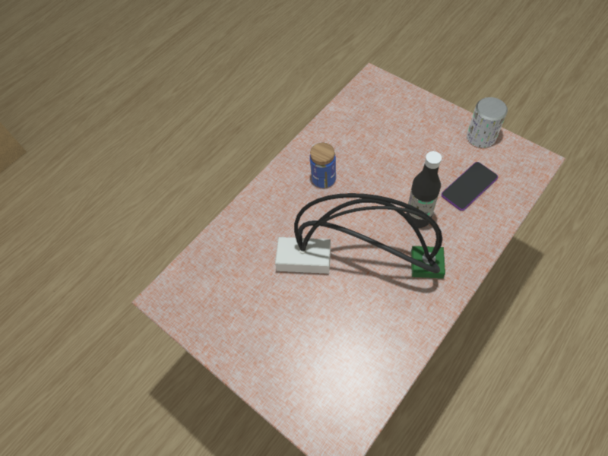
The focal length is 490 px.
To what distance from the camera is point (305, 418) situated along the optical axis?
3.187ft

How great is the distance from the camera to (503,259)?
176.2 centimetres

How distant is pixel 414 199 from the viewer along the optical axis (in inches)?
42.32

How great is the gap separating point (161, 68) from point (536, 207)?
1778 millimetres

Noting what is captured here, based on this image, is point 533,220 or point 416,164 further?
point 533,220

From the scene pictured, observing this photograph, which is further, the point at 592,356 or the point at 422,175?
the point at 592,356

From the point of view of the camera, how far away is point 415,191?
1.05 metres

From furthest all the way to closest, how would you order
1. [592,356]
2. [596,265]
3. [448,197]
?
[596,265] → [592,356] → [448,197]

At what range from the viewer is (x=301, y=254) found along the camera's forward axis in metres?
1.10

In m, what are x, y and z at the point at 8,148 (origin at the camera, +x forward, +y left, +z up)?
(2.085, 1.245, 0.335)

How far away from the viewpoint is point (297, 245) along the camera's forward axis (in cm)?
111.3

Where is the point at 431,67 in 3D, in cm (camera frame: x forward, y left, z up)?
(224.7, -57.9, 73.1)

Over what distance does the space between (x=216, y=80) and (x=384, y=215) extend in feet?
4.69

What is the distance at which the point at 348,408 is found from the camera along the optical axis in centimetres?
97.5

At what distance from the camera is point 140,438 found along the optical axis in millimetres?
1550

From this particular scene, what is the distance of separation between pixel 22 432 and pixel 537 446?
159.9cm

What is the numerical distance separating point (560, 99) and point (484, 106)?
1.16 meters

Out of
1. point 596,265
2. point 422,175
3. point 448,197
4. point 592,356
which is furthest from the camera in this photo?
point 596,265

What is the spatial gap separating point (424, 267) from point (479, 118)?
42.8 centimetres

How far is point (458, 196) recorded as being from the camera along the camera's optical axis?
1186 millimetres

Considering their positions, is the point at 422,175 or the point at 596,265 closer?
the point at 422,175

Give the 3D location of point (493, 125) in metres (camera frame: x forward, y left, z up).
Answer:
(1.184, -0.454, 0.245)

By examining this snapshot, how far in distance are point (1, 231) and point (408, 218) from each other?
5.604ft
